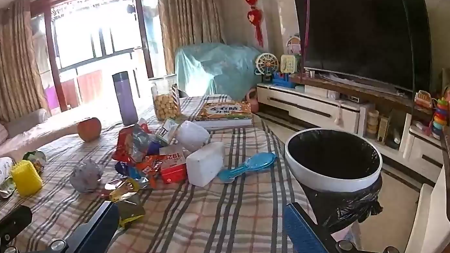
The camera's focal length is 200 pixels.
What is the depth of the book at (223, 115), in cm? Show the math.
Real size ~ 15.9 cm
Edge pixels: (196, 117), (251, 113)
Size in the image = sqrt((251 - 196)**2 + (117 - 113)**2) = 55 px
Distance from the camera = focal length * real size / size in the image = 200 * 15.9 / 55 = 57.8 cm
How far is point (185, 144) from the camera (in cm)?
39.7
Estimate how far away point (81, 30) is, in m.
2.927
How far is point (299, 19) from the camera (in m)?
1.335
